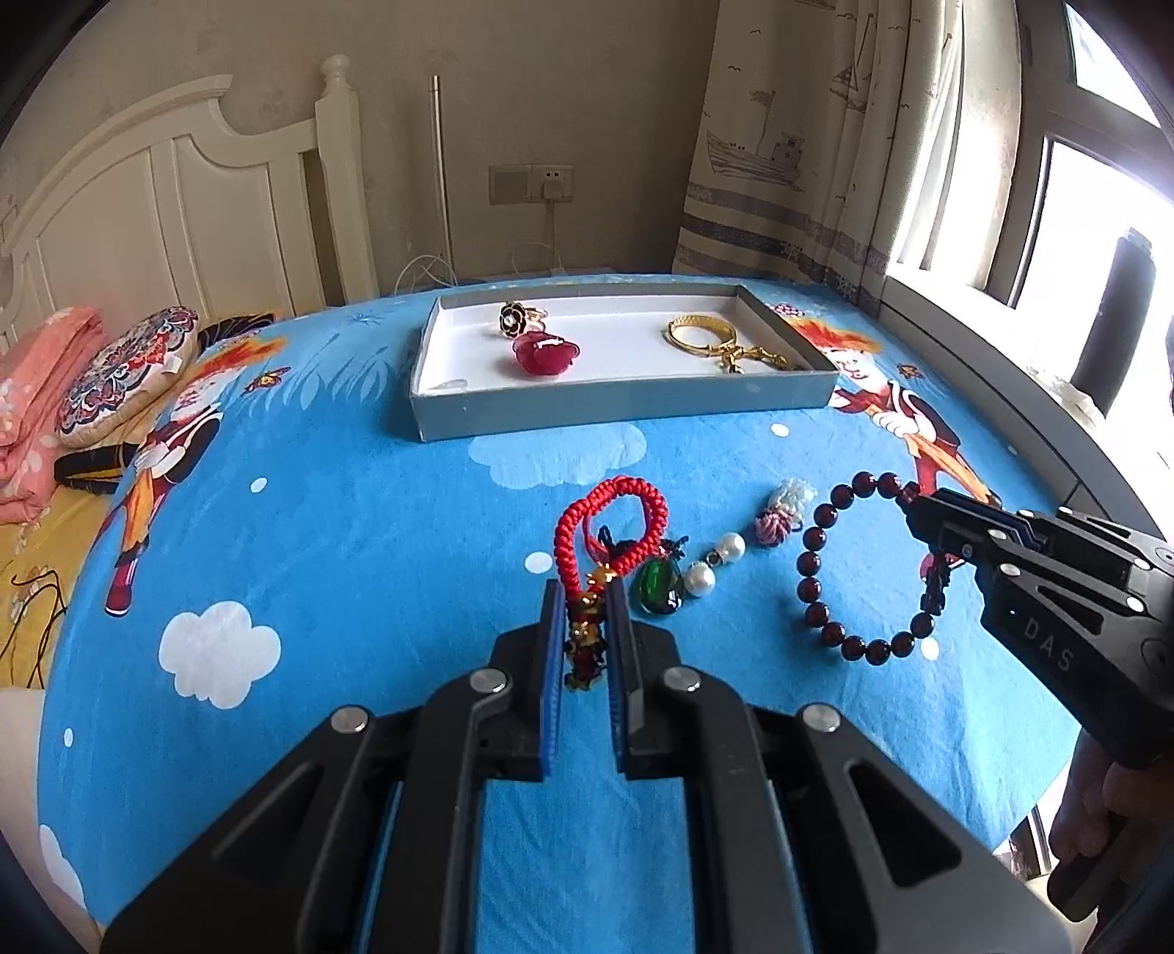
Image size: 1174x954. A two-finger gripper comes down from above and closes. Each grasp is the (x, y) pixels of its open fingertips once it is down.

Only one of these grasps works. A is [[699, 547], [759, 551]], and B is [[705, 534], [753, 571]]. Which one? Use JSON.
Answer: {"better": "B", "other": "slips"}

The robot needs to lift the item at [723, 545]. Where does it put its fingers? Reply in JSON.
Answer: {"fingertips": [[702, 509], [750, 605]]}

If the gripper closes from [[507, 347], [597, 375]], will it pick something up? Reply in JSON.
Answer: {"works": true}

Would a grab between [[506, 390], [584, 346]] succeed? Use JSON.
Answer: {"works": true}

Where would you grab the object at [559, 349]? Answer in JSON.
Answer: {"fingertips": [[489, 363], [603, 365]]}

